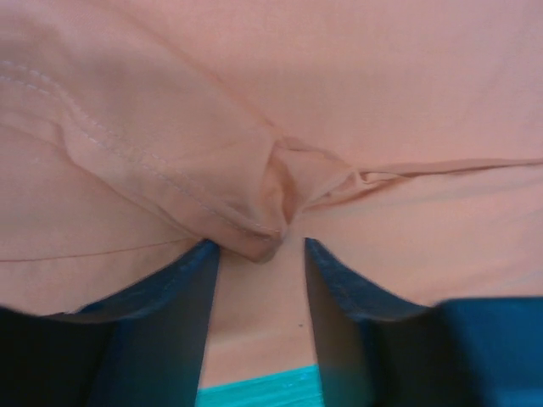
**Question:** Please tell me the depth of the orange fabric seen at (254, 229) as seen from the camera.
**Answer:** 6.0 in

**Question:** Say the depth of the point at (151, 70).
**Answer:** 4.8 in

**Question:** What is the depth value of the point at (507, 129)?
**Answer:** 7.6 in

